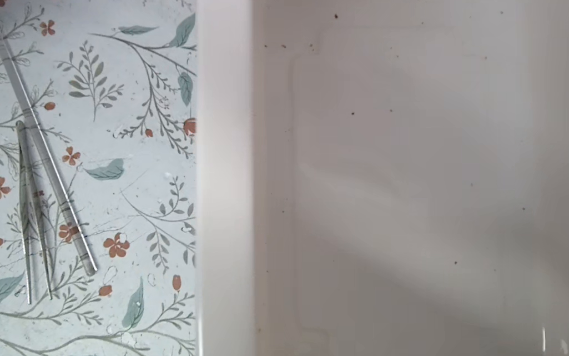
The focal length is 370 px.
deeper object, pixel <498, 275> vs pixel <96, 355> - Pixel <498, 275>.
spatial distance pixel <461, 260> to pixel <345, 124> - 114 mm.
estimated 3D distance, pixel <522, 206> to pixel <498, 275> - 46 mm.
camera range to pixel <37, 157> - 241 mm.
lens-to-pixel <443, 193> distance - 272 mm.
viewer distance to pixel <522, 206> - 277 mm.
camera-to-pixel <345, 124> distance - 269 mm.
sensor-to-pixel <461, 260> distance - 268 mm.
